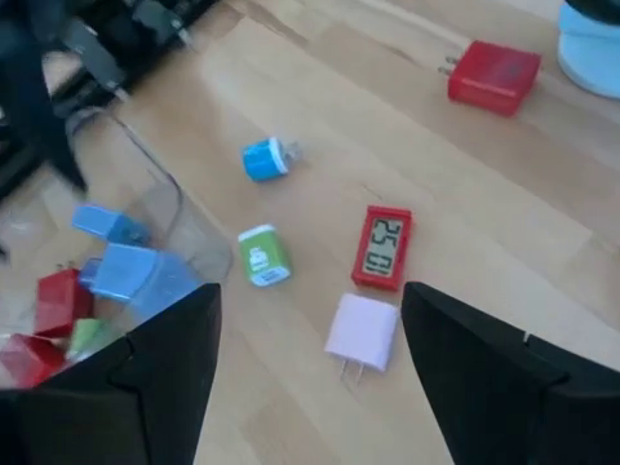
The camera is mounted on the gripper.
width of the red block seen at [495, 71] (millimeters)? 58 millimeters
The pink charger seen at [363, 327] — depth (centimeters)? 29.1 centimeters
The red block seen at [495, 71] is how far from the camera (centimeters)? 33.0 centimeters
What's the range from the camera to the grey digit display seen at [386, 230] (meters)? 0.326 meters
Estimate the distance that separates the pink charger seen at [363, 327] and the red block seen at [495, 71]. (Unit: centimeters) 22.8 centimeters
